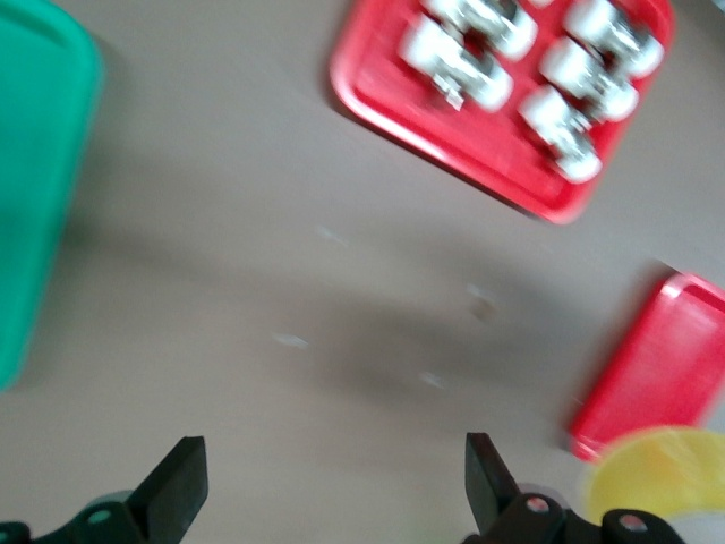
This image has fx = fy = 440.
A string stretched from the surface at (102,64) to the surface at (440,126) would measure 0.317 m.
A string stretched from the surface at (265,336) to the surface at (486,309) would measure 0.286 m.
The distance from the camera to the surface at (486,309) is 0.578 m.
